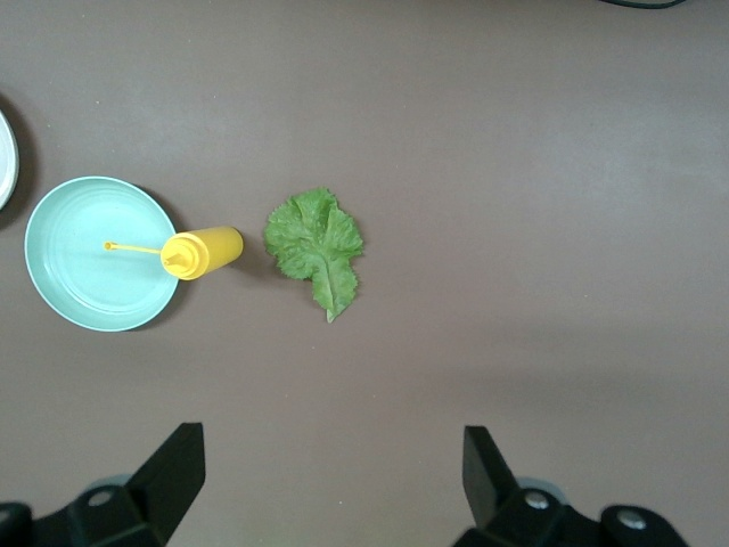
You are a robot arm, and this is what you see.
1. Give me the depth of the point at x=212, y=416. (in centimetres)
Its depth is about 61.5 centimetres.
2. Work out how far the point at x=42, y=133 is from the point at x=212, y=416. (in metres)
Best guess: 0.431 metres.
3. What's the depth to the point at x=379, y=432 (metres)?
0.614 metres, roughly.
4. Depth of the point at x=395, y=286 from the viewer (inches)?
22.9 inches from the camera.
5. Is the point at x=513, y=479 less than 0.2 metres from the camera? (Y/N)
Y.
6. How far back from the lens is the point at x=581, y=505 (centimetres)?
That's 62.9 centimetres.
